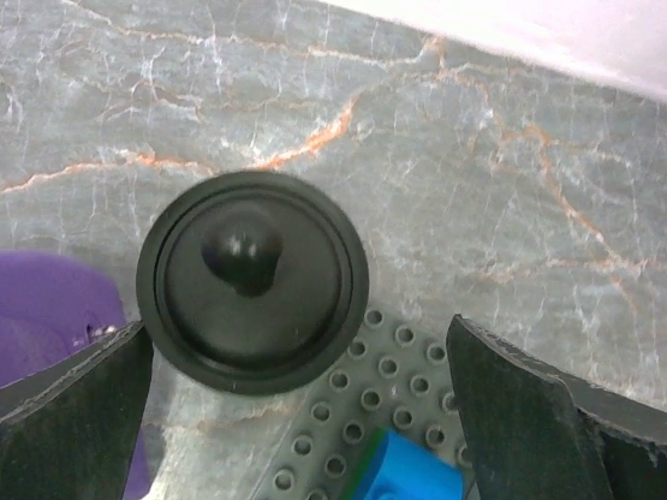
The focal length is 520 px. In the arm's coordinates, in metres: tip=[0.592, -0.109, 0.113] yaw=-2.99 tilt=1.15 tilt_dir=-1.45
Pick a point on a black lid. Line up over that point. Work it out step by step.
Black lid: at (251, 271)
Where the gripper would land: (299, 336)
Gap right in the image ≈ -0.012 m
Gap up in the image ≈ 0.008 m
Image right, in the arm's axes = (cos(yaw), sin(yaw)) = (cos(-2.99), sin(-2.99)) = (-0.989, -0.151)
Image up, in the arm's axes = (-sin(yaw), cos(yaw)) = (0.151, -0.989)
Move = gap right × image right + gap up × image up = -0.012 × (-0.989, -0.151) + 0.008 × (0.151, -0.989) = (0.013, -0.006) m
Goal = tip + move = (0.592, -0.109) + (0.013, -0.006) = (0.605, -0.115) m
Distance to move = √(0.013² + (-0.006)²) = 0.014 m
Lined up already (within 0.02 m)? 0.014 < 0.02, so yes
